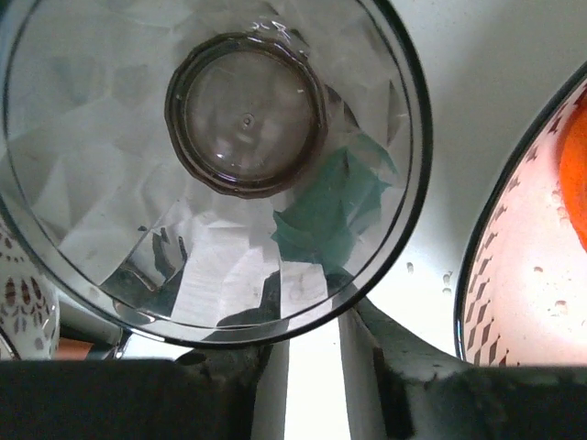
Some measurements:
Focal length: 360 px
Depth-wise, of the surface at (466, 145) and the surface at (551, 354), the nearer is the surface at (466, 145).
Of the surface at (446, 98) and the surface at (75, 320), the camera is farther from the surface at (75, 320).
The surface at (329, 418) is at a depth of 190 mm.
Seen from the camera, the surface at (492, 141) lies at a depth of 125 mm.
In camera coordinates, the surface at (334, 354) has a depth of 171 mm.
